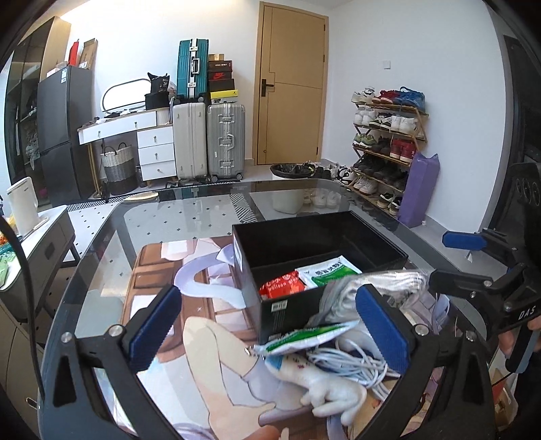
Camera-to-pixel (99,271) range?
~0.240 m.

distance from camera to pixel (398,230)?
~0.407 m.

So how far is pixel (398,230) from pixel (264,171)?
~1.949 m.

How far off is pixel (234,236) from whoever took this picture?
~0.225 m.

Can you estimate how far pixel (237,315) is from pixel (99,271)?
~0.234 m.

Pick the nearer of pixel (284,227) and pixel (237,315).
Pixel (237,315).

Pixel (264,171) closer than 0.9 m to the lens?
No.

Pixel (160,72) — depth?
~1.461 m.

